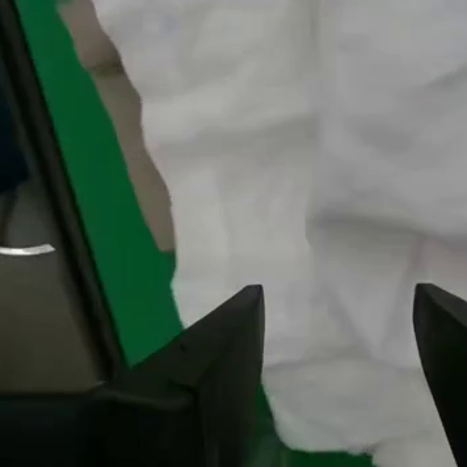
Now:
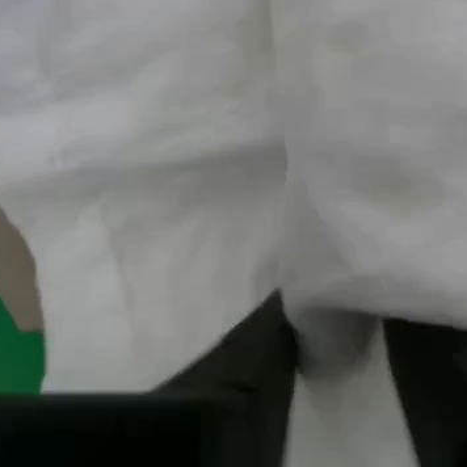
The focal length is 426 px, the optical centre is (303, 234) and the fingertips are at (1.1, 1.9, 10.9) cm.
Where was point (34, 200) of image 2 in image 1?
[173, 155]
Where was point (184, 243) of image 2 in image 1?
[264, 189]
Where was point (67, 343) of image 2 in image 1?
[189, 256]
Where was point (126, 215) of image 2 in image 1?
[227, 169]
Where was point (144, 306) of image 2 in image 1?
[237, 232]
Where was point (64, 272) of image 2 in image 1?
[189, 205]
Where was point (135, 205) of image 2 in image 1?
[232, 162]
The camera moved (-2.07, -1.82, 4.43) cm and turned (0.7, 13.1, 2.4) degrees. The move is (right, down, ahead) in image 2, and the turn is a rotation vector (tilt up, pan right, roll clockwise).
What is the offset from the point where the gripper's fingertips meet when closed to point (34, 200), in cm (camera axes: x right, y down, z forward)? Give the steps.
Same point in image 1: (173, 155)
Lens distortion: small
Without the rotation = (173, 155) rotated by (-0.7, -13.1, -2.4) degrees = (53, 161)
Shift in y = 161 − 200 = -39 px
Pixels from centre = 161 − 234 = -73 px
Depth = (focal length × move down − pixels from centre × move ahead) ÷ shift = (426 × (-1.82) − (-73) × 4.43) ÷ (-39) = (-775.32 − (-323.39)) ÷ (-39) = -451.93 ÷ (-39) = 11.6 cm
Right of the camera = (x − centre x) × depth ÷ focal length = (34 − 303) × 11.6 ÷ 426 = -7.3 cm
Down from the camera = (y − centre y) × depth ÷ focal length = (200 − 234) × 11.6 ÷ 426 = -0.9 cm
Offset = (right, down, depth) − fingertips = (-7.3, -0.9, 11.6) − (1.1, 1.9, 10.9) = (-8.4, -2.8, 0.7) cm
Between the fingers? no
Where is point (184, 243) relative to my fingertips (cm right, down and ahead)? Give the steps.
Same point in image 1: (264, 189)
Lens distortion: small
Without the rotation = (264, 189) rotated by (-0.7, -13.1, -2.4) degrees = (160, 196)
Shift in y = 196 − 243 = -47 px
Pixels from centre = 196 − 234 = -38 px
Depth = (focal length × move down − pixels from centre × move ahead) ÷ shift = (426 × (-1.82) − (-38) × 4.43) ÷ (-47) = (-775.32 − (-168.34)) ÷ (-47) = -606.98 ÷ (-47) = 12.9 cm
Right of the camera = (x − centre x) × depth ÷ focal length = (184 − 303) × 12.9 ÷ 426 = -3.6 cm
Down from the camera = (y − centre y) × depth ÷ focal length = (243 − 234) × 12.9 ÷ 426 = 0.3 cm
Offset = (right, down, depth) − fingertips = (-3.6, 0.3, 12.9) − (1.1, 1.9, 10.9) = (-4.7, -1.6, 2.0) cm
Between the fingers? no
